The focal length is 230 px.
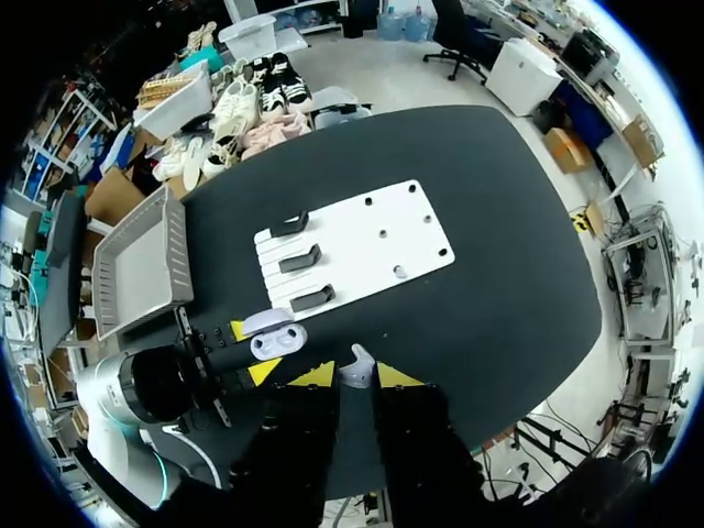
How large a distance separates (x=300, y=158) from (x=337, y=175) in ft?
0.281

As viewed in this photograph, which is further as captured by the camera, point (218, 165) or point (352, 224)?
point (218, 165)

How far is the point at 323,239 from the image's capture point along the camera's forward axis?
14.21 inches

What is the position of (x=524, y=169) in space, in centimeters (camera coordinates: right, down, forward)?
(38.8, -24.7, 39.4)

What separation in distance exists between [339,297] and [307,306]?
51mm

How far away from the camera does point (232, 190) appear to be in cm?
39.1

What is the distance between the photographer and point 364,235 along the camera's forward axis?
1.184 feet

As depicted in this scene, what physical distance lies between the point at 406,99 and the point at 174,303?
1850mm

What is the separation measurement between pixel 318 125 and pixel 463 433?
1.387m

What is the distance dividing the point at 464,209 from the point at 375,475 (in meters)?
0.510

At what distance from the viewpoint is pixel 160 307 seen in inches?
10.95

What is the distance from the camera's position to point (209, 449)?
12.01 inches

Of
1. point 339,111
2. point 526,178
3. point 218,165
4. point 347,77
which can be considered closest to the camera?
point 526,178

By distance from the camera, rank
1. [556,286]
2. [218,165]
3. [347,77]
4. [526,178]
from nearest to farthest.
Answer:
[556,286] < [526,178] < [218,165] < [347,77]

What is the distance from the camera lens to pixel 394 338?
1.126 ft

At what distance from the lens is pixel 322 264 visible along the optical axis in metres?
0.354

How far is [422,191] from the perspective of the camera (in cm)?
38.0

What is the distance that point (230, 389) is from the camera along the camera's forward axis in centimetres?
18.1

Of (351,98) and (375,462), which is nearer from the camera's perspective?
(375,462)

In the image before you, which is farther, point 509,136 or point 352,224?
point 509,136

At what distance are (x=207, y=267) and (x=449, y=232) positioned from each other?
1.435ft

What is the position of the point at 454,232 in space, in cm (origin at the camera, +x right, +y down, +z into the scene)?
(16.8, -7.5, 36.8)

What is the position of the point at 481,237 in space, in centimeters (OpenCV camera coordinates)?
(22.1, -7.0, 36.7)
